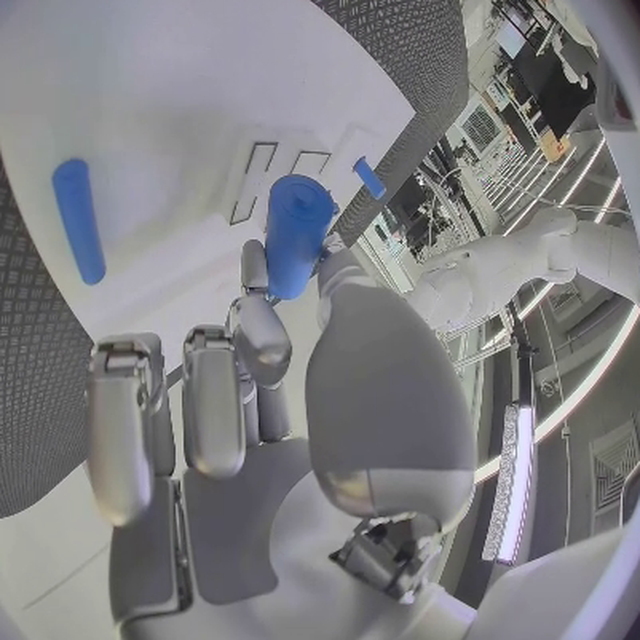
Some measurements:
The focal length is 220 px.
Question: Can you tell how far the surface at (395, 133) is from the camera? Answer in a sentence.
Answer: The distance between the lens and the surface at (395, 133) is 25.4cm.

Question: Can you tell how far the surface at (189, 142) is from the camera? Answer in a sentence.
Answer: The distance between the lens and the surface at (189, 142) is 7.8cm.

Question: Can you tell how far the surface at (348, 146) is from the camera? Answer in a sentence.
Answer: The distance between the lens and the surface at (348, 146) is 19.6cm.

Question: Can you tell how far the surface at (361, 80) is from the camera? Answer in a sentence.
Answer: The distance between the lens and the surface at (361, 80) is 12.9cm.

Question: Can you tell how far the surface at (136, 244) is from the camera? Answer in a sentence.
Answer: The distance between the lens and the surface at (136, 244) is 9.4cm.

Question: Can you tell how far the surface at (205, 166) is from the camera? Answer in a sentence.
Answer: The distance between the lens and the surface at (205, 166) is 9.7cm.

